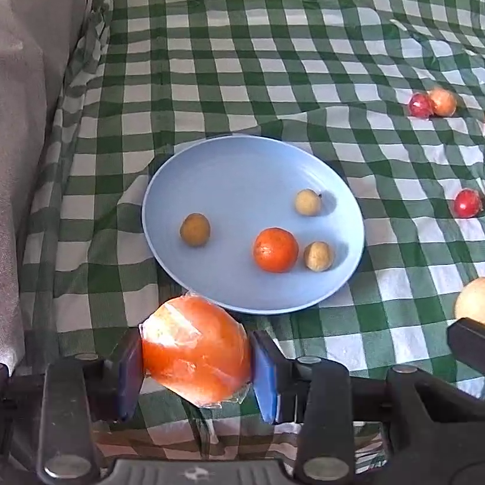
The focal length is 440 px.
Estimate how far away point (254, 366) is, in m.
0.126
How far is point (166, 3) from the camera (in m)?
0.624
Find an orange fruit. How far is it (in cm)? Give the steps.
Position in the image: (276, 247)
Edge pixels: (252, 250), (298, 250)
Span in the image = 298 − 252 = 46 px
True span ≈ 3.8 cm
Depth = focal length × true span / span in the image = 440 × 3.8 / 46 = 36.3 cm
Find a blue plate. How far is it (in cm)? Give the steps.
Position in the image: (243, 181)
Edge pixels: (154, 175), (352, 273)
Span in the image = √((352 − 154)² + (273 − 175)²) = 221 px
True span ≈ 20.0 cm
Depth = focal length × true span / span in the image = 440 × 20.0 / 221 = 39.8 cm
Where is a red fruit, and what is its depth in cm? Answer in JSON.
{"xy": [466, 205], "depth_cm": 41.4}
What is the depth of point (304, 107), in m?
0.525
